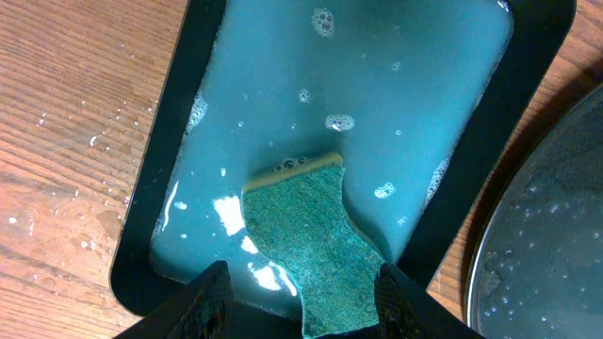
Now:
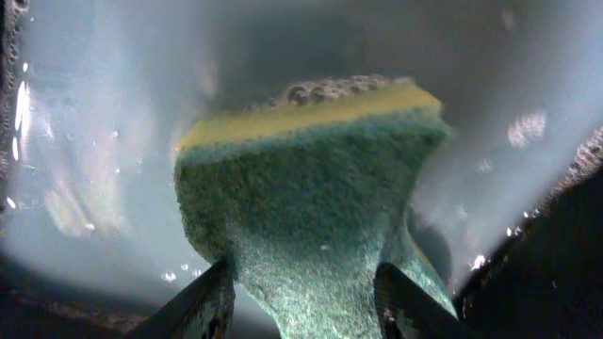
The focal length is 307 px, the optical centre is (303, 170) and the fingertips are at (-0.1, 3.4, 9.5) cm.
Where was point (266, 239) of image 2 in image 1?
[280, 226]
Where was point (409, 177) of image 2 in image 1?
[335, 190]
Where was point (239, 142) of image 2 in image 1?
[266, 185]
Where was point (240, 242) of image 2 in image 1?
[269, 231]
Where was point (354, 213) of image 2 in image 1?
[315, 208]
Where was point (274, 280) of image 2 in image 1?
[287, 252]
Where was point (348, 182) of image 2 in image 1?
[309, 195]
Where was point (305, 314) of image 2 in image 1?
[306, 270]
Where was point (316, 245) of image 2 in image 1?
[302, 224]
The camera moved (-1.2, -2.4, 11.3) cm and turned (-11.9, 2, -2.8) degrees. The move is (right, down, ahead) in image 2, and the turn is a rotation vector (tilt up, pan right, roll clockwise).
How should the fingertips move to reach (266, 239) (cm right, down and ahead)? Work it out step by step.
Same point in image 1: (280, 226)
Lens distortion: small
With the camera's turn undone = (280, 226) rotated by (11.9, -2, 2.8) degrees = (268, 160)
Parallax in y = 160 - 239 = -79 px
Pixels from centre = 160 - 170 = -10 px
Depth = (focal length * move down - pixels from centre * move ahead) / parallax = (307 * (-2.4) - (-10) * 11.3) / (-79) = (-736.8 - (-113)) / (-79) = -623.8 / (-79) = 7.9 cm
Right of the camera = (x - centre x) * depth / focal length = (266 - 303) * 7.9 / 307 = -1.0 cm
Down from the camera = (y - centre y) * depth / focal length = (239 - 170) * 7.9 / 307 = 1.8 cm
Offset = (right, down, depth) - fingertips = (-1.0, 1.8, 7.9) - (-0.1, 3.4, 9.5) = (-0.9, -1.6, -1.6) cm
Would closing now pinch that exact spot? no
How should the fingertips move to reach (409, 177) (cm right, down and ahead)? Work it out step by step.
Same point in image 1: (335, 190)
Lens distortion: small
With the camera's turn undone = (335, 190) rotated by (11.9, -2, 2.8) degrees = (325, 127)
Parallax in x = 325 - 409 = -84 px
Pixels from centre = 325 - 303 = 22 px
Depth = (focal length * move right - pixels from centre * move ahead) / parallax = (307 * (-1.2) - 22 * 11.3) / (-84) = (-368.4 - 248.6) / (-84) = -617 / (-84) = 7.3 cm
Right of the camera = (x - centre x) * depth / focal length = (409 - 303) * 7.3 / 307 = 2.5 cm
Down from the camera = (y - centre y) * depth / focal length = (177 - 170) * 7.3 / 307 = 0.2 cm
Offset = (right, down, depth) - fingertips = (2.5, 0.2, 7.3) - (-0.1, 3.4, 9.5) = (2.6, -3.2, -2.2) cm
Would closing now pinch that exact spot? no
